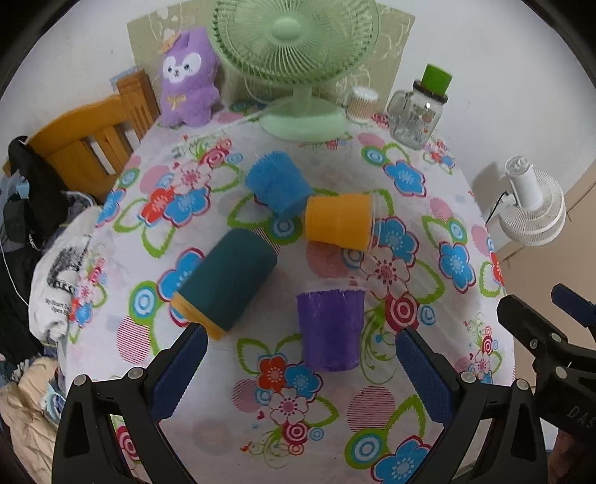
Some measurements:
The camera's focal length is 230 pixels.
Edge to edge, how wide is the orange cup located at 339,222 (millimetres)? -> Approximately 75 mm.
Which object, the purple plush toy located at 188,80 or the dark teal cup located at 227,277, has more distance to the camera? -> The purple plush toy.
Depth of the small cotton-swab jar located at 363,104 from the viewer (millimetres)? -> Approximately 380 mm.
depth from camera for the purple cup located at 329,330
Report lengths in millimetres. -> Approximately 193 mm.
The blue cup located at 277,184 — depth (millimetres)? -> Approximately 260 mm.
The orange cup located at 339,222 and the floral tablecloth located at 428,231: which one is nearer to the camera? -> The orange cup.
